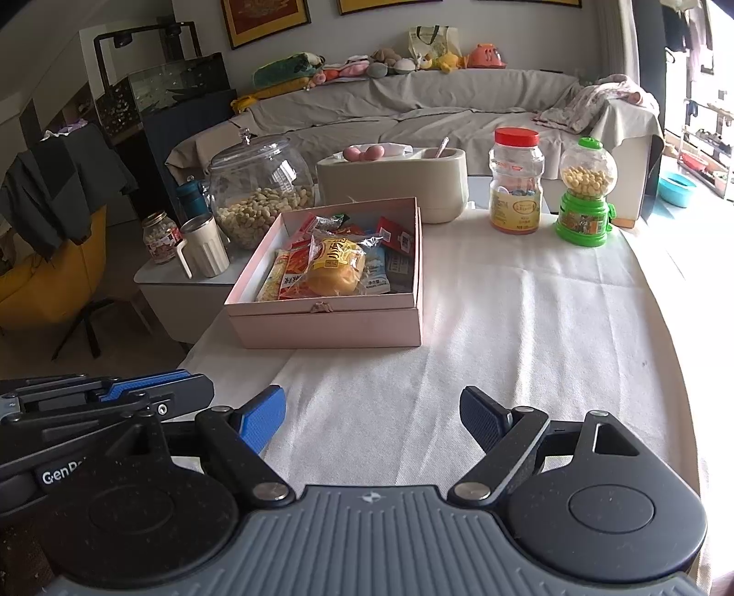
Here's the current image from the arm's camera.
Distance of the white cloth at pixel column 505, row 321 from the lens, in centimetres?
It's roughly 33.7 cm from the lens.
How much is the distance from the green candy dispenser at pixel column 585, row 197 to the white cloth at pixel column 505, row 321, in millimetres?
approx 234 mm
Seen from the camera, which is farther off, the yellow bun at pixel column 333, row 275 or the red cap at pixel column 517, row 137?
That would be the red cap.
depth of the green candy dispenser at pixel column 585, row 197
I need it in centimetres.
38.6 cm.
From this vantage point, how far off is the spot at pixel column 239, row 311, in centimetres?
About 33.0 cm from the camera.
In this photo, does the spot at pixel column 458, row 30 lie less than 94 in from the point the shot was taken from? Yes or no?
Yes.
